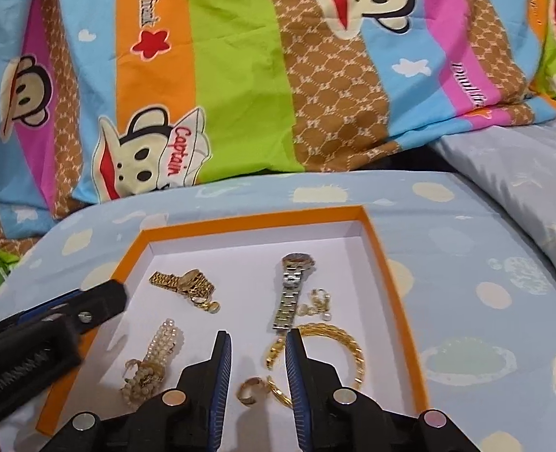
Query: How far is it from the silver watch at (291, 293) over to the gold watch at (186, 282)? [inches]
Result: Estimated: 3.4 inches.
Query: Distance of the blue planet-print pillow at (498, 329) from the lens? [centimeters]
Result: Its depth is about 15.5 centimeters.
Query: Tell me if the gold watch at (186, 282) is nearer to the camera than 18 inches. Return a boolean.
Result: true
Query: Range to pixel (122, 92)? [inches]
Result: About 16.3 inches from the camera.
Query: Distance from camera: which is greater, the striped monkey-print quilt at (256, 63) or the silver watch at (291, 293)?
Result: The striped monkey-print quilt sits farther back.
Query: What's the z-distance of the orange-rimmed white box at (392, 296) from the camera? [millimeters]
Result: That's 167 millimeters.
